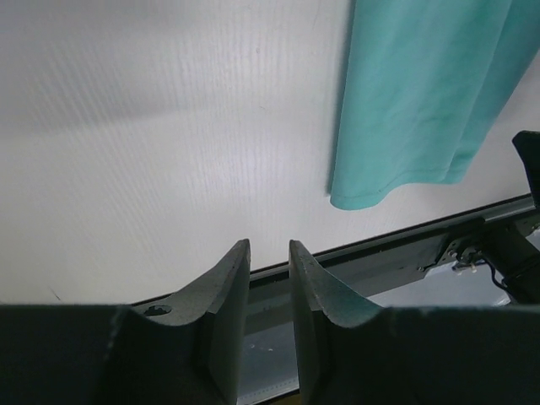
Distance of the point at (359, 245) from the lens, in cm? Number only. 43.0
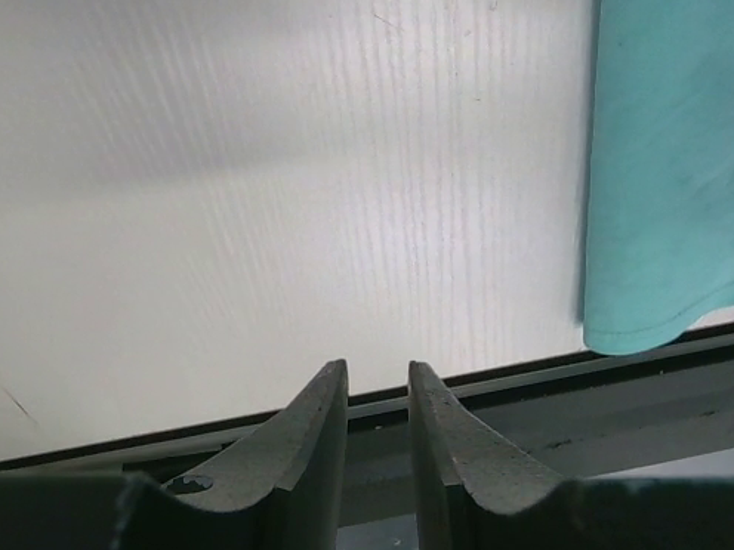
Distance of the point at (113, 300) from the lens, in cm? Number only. 26.4
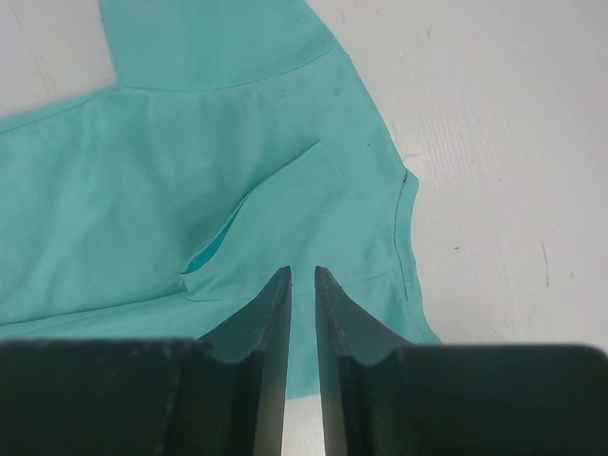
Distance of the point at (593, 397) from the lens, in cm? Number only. 3.1
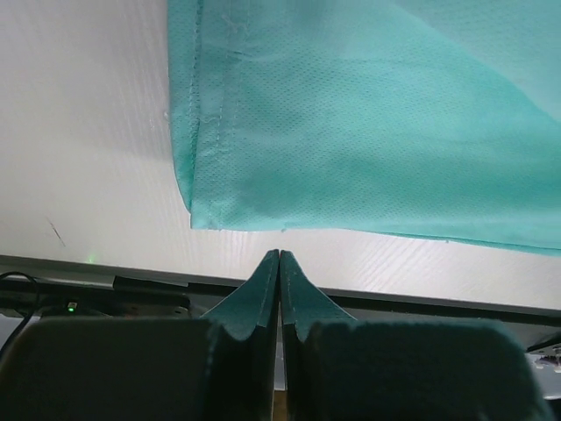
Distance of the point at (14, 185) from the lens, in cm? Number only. 18.3
